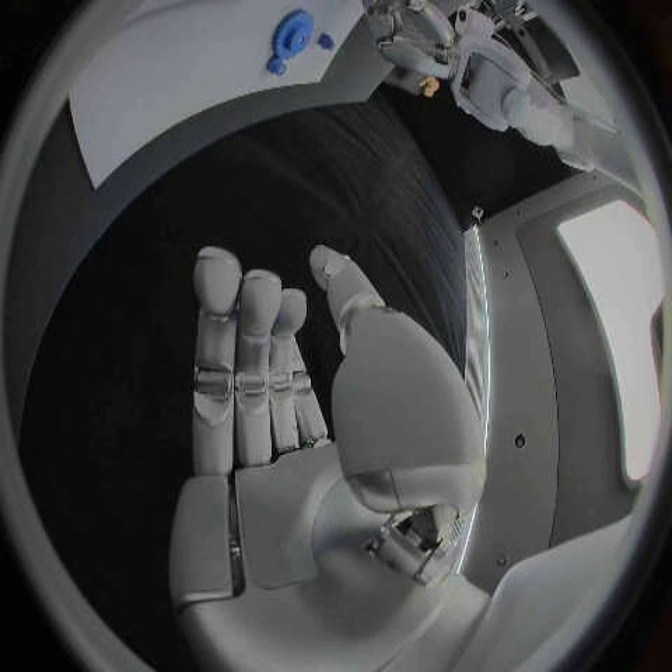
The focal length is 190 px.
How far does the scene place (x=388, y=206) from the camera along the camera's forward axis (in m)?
1.17

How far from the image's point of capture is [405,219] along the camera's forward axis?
128.1cm

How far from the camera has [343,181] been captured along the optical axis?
37.14 inches

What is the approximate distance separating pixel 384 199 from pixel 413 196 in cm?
55.5

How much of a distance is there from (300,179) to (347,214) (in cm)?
28.9

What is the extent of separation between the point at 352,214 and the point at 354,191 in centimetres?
16.5

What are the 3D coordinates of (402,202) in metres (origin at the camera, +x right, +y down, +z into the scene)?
(0.574, -0.849, 1.302)

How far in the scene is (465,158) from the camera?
1.78 m

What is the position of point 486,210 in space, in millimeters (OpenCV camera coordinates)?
(2387, -1528, 2064)

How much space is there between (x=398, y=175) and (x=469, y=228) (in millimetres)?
2012

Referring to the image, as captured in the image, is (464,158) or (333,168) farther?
(464,158)

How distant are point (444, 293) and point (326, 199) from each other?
1270 mm

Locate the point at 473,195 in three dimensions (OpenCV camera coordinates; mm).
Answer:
(2154, -1685, 2055)

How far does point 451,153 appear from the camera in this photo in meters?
1.84

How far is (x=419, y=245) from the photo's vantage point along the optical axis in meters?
1.34

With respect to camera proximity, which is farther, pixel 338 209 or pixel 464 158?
pixel 464 158

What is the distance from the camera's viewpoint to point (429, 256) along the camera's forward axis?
141.9 centimetres

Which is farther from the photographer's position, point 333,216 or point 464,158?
point 464,158

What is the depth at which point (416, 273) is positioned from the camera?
1250mm

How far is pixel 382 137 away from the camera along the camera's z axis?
1.35m

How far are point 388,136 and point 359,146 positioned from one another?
0.69m
